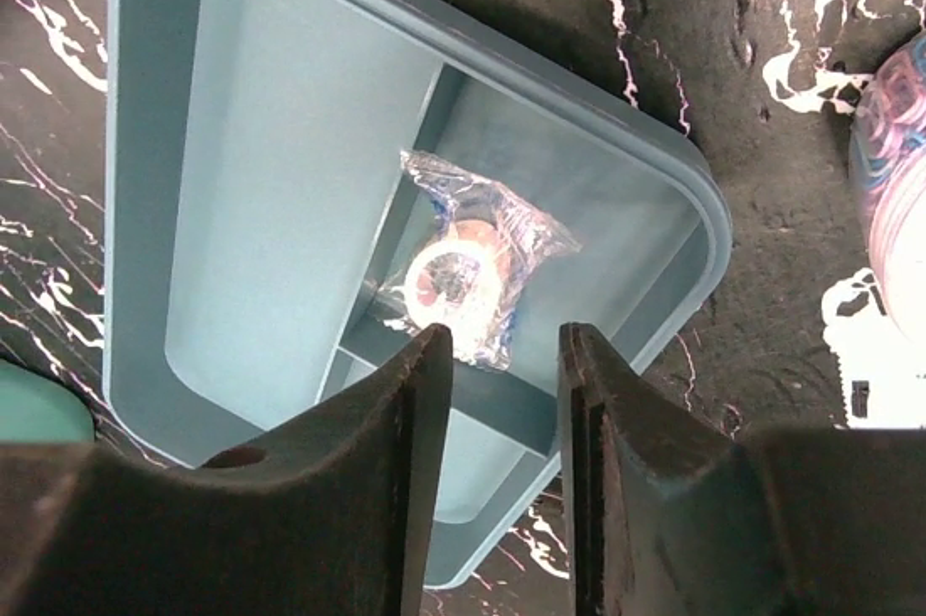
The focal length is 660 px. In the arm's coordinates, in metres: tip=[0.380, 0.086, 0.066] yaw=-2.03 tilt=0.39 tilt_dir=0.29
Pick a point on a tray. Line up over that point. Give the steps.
Tray: pixel (271, 137)
Where the gripper would land: (535, 265)
Gap right in the picture ≈ -0.084 m
Gap up in the picture ≈ 0.018 m
Picture right, in the arm's axes = (cos(yaw), sin(yaw)) = (cos(-2.03), sin(-2.03)) = (-0.443, -0.896)
Picture up, in the arm's axes = (-sin(yaw), cos(yaw)) = (0.896, -0.443)
Move = gap right × picture right + gap up × picture up = -0.084 × (-0.443, -0.896) + 0.018 × (0.896, -0.443) = (0.053, 0.067) m
New position = tip + move = (0.380, 0.086) + (0.053, 0.067) = (0.433, 0.153) m
Length of the move = √(0.053² + 0.067²) = 0.085 m
Lined up already (within 0.02 m)? 0.085 ≥ 0.02, so no
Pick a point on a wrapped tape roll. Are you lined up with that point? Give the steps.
Wrapped tape roll: pixel (458, 273)
Where the gripper would land: (535, 265)
Gap right in the picture ≈ -0.022 m
Gap up in the picture ≈ -0.008 m
Picture right, in the arm's axes = (cos(yaw), sin(yaw)) = (cos(-2.03), sin(-2.03)) = (-0.443, -0.896)
Picture up, in the arm's axes = (-sin(yaw), cos(yaw)) = (0.896, -0.443)
Move = gap right × picture right + gap up × picture up = -0.022 × (-0.443, -0.896) + (-0.008) × (0.896, -0.443) = (0.003, 0.023) m
New position = tip + move = (0.380, 0.086) + (0.003, 0.023) = (0.383, 0.109) m
Length of the move = √(0.003² + 0.023²) = 0.023 m
Lined up (within 0.02 m)? 0.023 ≥ 0.02, so no
